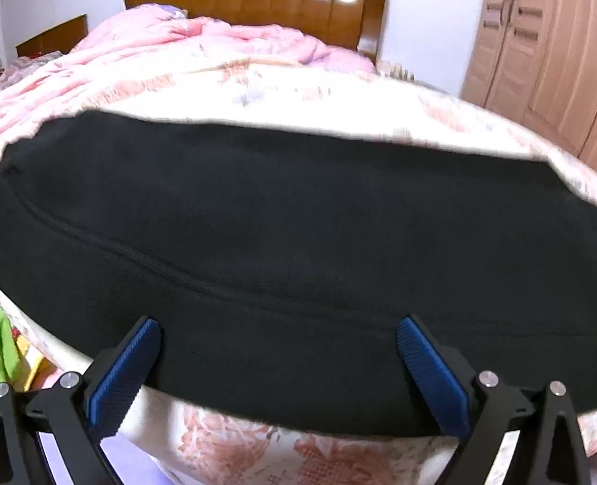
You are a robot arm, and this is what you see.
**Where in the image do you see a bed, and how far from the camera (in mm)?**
(281, 459), 93 millimeters

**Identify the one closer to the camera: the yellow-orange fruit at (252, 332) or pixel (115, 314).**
I don't see any yellow-orange fruit in this image.

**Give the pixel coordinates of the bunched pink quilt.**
(197, 57)

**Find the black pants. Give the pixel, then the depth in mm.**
(281, 230), 159 millimeters

